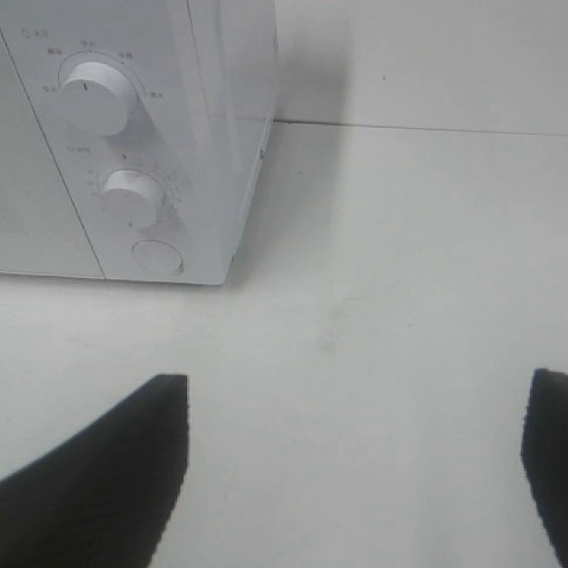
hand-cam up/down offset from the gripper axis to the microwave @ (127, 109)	3.4 centimetres up.
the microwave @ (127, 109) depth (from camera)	32.5 centimetres.
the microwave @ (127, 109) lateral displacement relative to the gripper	12.1 centimetres left.
